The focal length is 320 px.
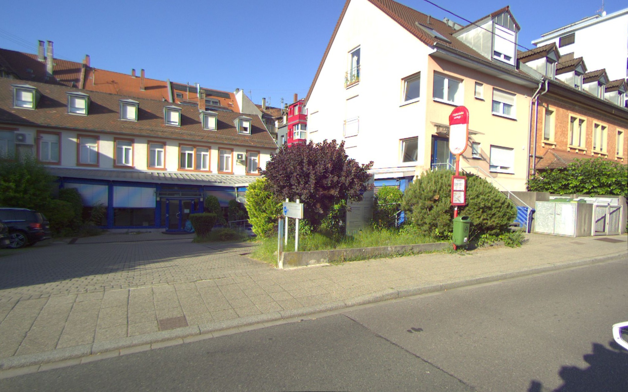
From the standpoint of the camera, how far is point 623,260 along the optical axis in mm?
8620

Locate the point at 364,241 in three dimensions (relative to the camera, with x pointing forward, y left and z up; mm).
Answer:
(7853, -1182, -1007)

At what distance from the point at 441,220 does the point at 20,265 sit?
1006 centimetres

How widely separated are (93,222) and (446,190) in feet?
66.4

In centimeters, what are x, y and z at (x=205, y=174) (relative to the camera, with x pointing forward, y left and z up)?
(2598, 897, 188)

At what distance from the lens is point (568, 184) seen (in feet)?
53.3

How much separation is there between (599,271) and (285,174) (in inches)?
292

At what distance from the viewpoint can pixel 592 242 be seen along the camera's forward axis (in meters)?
10.5

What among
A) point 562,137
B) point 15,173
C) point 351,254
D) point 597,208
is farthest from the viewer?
point 562,137

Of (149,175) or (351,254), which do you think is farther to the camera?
(149,175)

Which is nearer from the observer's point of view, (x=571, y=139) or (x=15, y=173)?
(x=15, y=173)

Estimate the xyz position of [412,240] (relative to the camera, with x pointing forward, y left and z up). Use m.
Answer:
(8.16, -2.44, -1.02)

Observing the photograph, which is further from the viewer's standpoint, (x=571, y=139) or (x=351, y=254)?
(x=571, y=139)

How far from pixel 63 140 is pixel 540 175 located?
2976 centimetres

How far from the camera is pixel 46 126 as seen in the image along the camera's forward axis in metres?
21.4

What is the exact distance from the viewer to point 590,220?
13.0 m

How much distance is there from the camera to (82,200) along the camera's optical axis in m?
19.9

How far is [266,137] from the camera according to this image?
96.6 feet

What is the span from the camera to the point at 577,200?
47.4ft

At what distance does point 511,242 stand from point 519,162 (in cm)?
1020

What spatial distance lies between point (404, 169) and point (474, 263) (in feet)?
26.2

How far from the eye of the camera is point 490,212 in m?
9.06

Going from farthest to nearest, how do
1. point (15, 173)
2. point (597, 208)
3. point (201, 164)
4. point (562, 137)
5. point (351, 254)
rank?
1. point (201, 164)
2. point (562, 137)
3. point (15, 173)
4. point (597, 208)
5. point (351, 254)
